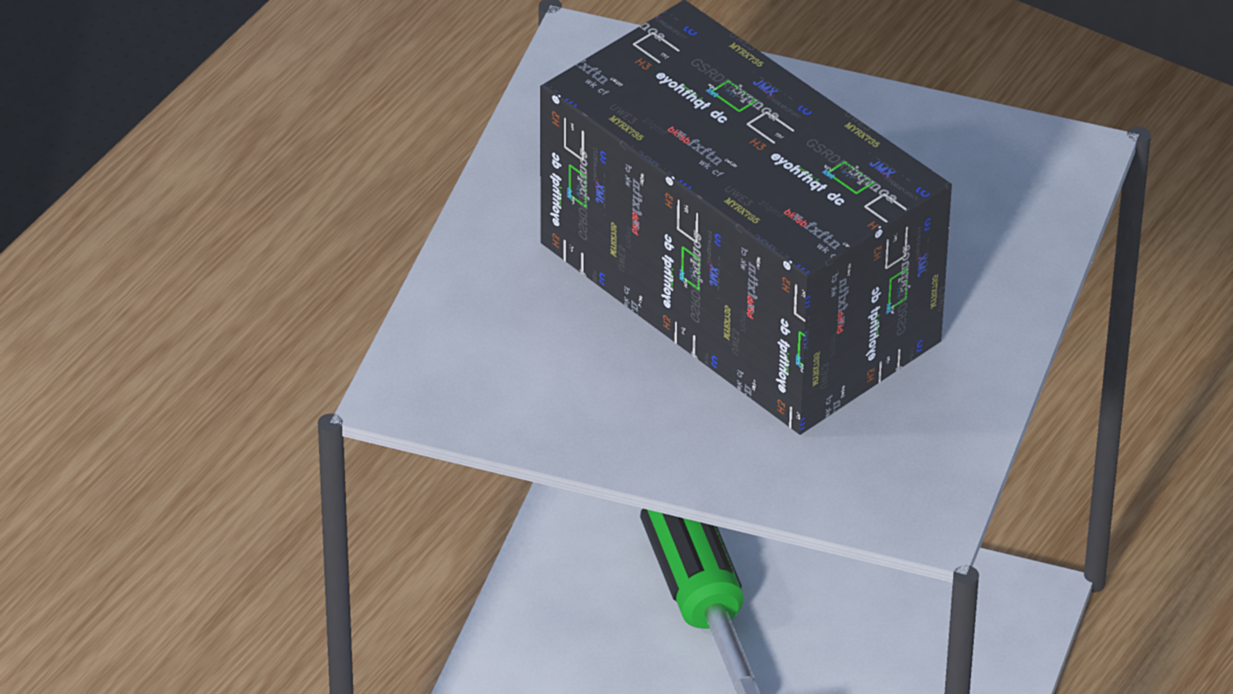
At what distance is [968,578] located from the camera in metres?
1.716

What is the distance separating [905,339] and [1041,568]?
0.274 m

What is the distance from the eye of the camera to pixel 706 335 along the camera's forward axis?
1.775m

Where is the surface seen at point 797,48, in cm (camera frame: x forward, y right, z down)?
(225.6, 7.7, -12.6)

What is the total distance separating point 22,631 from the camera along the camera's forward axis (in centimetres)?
200.8

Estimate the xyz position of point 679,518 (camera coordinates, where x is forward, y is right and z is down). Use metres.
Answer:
(2.010, 0.024, 0.065)

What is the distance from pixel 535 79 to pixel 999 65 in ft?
1.331

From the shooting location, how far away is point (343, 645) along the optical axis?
1834mm

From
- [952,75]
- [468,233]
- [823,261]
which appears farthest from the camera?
[952,75]

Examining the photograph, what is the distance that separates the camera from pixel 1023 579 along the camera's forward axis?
79.71 inches

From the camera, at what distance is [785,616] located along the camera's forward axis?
201.0 centimetres

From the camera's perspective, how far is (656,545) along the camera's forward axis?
2.012 meters

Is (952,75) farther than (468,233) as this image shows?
Yes

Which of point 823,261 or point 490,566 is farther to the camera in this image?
point 490,566

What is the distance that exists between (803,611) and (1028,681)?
0.295ft

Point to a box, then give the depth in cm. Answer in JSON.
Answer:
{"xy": [743, 215], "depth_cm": 173.2}

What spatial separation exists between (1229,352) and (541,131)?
0.433 meters

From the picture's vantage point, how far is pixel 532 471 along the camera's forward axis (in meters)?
1.750
